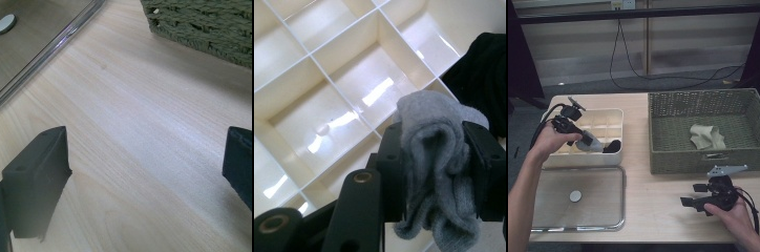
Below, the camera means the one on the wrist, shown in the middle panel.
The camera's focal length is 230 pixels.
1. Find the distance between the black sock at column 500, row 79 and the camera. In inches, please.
5.3 inches
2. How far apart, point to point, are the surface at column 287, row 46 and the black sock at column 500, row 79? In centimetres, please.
16.8 centimetres
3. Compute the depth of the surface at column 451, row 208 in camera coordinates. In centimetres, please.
7.7 centimetres
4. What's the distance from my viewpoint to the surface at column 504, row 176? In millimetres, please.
68 millimetres
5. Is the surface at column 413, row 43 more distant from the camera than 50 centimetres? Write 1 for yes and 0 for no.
0
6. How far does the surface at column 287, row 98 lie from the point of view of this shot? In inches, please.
7.2 inches
